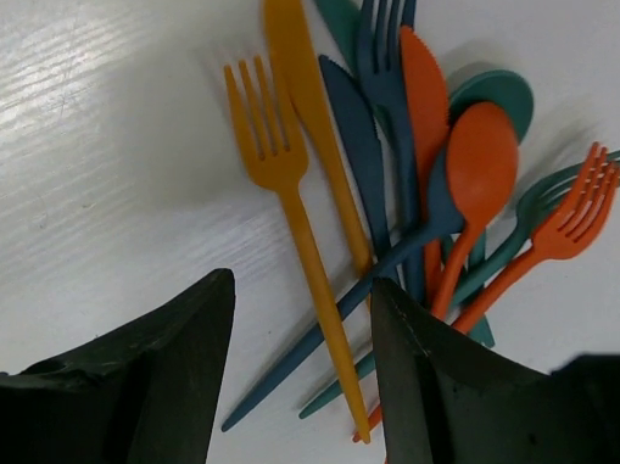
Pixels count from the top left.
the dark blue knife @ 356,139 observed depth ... 17.5 cm
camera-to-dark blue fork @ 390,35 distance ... 16.1 cm
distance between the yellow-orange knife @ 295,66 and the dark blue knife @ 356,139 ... 3.4 cm
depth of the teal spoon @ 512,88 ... 17.6 cm
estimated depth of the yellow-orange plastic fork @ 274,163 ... 17.2 cm
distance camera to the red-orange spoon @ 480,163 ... 16.9 cm
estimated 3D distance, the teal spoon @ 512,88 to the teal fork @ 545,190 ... 4.6 cm
